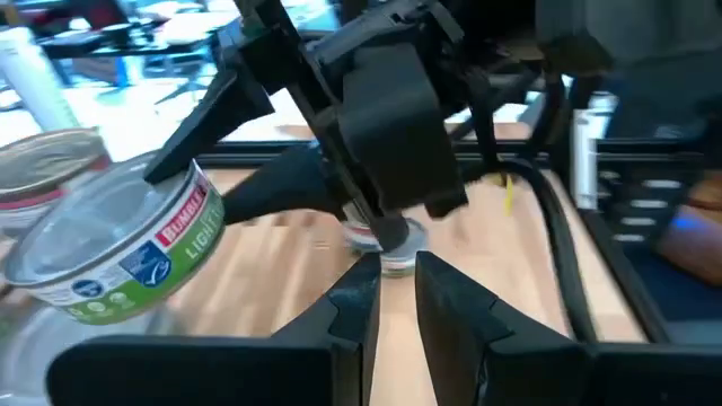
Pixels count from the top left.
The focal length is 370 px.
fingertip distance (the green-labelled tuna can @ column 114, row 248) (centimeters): 11.3
